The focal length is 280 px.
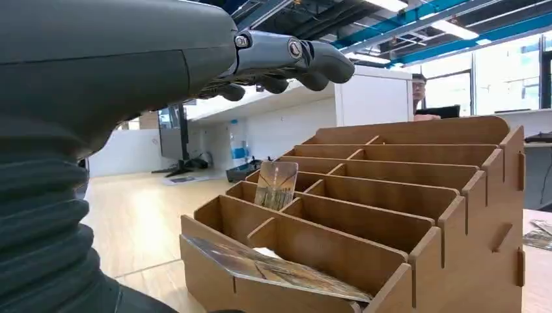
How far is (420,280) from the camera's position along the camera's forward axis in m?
0.12

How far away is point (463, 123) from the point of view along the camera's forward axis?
20.5cm

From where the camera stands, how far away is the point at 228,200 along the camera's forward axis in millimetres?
252

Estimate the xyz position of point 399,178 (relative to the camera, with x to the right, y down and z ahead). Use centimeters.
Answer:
(8.8, 1.4, 19.9)

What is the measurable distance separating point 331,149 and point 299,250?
132 millimetres

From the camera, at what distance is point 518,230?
0.17 m

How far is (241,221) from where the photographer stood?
9.25 inches

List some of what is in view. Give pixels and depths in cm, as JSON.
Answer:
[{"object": "thin patterned glossy card", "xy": [276, 184], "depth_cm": 23.2}]

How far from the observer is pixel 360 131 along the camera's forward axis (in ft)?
0.91

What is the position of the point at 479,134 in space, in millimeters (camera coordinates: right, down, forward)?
(143, -17, 195)

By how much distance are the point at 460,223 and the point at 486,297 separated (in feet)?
0.19

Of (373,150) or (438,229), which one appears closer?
(438,229)

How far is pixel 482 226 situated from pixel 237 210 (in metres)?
0.17

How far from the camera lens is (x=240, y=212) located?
235 mm

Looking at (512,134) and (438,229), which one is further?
(512,134)

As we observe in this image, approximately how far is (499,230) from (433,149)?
0.07 meters

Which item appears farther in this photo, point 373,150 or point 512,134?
point 373,150

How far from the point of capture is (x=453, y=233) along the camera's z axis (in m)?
0.13
